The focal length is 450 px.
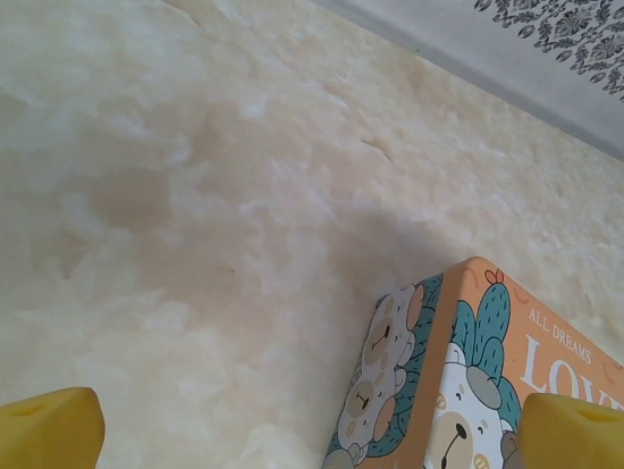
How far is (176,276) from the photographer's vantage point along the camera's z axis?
21.6cm

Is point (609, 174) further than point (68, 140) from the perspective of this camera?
Yes

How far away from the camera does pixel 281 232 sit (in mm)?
257

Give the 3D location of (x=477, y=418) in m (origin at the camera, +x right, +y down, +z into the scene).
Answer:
(0.069, 0.077, 0.183)

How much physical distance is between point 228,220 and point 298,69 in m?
0.133

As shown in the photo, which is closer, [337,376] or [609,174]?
[337,376]

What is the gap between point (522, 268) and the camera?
0.363m

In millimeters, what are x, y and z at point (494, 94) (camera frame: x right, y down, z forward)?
(192, -147, 476)

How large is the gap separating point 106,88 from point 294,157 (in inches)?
4.40

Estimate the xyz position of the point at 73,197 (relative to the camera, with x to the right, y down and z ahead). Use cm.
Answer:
(-11.1, -1.7, 20.5)

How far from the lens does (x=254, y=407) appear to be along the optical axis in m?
0.212

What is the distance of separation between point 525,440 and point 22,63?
25.6cm

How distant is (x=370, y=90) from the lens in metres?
0.344

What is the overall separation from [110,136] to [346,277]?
0.150 m

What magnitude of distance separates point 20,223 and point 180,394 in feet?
0.335

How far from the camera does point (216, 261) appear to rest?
9.04 inches

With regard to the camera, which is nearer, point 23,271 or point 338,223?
point 23,271

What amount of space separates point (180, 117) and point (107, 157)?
0.162 ft

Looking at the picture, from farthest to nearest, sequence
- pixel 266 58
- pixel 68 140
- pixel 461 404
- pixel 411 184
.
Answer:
pixel 411 184 → pixel 266 58 → pixel 68 140 → pixel 461 404

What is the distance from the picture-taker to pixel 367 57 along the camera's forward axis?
35.7 cm

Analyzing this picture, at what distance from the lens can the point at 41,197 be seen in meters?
0.198

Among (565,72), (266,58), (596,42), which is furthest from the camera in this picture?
(565,72)

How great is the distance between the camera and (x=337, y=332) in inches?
9.87
